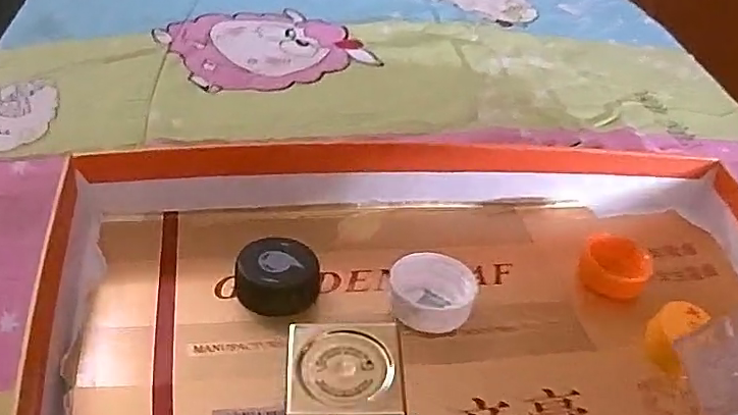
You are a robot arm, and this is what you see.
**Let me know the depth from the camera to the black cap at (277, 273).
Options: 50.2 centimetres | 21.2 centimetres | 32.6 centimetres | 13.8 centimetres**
21.2 centimetres

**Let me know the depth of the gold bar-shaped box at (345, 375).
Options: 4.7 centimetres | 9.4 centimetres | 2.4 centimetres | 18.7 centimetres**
9.4 centimetres

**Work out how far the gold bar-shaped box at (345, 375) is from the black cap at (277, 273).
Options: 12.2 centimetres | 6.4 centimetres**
12.2 centimetres

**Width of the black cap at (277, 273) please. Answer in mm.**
29 millimetres

